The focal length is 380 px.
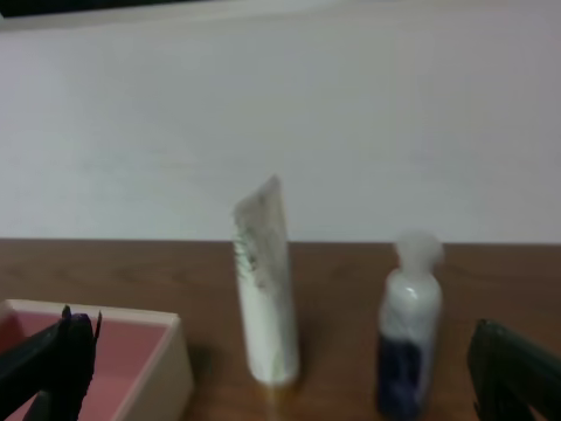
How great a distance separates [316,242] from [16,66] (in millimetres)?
549

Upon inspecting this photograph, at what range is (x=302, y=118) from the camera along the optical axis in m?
0.56

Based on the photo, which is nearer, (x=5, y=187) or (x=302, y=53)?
(x=302, y=53)

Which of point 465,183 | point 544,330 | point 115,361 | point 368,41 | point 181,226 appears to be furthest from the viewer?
point 181,226

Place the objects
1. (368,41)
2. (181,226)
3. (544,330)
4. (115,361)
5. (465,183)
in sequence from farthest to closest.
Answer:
1. (181,226)
2. (465,183)
3. (368,41)
4. (544,330)
5. (115,361)

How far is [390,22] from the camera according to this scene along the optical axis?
48.9 cm

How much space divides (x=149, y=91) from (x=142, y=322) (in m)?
0.36

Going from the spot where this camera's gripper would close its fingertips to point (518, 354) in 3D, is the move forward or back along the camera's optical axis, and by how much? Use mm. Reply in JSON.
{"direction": "back", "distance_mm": 18}

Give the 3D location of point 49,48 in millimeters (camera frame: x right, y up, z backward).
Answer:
(-349, 245, -566)

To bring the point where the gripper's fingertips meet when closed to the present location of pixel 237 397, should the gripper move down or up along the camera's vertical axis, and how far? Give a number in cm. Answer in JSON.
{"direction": "down", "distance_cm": 14.5}

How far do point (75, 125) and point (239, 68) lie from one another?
291 millimetres

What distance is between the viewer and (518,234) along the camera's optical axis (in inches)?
23.02

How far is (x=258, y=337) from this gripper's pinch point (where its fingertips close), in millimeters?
237

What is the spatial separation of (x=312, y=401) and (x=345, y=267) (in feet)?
0.76

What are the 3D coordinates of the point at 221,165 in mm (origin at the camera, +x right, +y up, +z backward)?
(-94, 72, -605)

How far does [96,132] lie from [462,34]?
21.89 inches

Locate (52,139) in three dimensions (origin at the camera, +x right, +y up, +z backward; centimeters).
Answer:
(-38.1, 11.8, -62.8)

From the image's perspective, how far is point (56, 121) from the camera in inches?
24.13

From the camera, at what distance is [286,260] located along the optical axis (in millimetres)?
330

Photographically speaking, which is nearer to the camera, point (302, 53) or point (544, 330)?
point (544, 330)

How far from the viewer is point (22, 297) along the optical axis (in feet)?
1.75

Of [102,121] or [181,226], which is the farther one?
[181,226]

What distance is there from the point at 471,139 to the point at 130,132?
51.5 centimetres

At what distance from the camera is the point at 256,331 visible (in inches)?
12.50

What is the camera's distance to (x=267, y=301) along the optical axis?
0.30m

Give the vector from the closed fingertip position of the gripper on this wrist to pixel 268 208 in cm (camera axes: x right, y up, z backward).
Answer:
(-0.9, 3.6, -20.2)

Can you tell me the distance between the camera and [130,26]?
0.54 meters
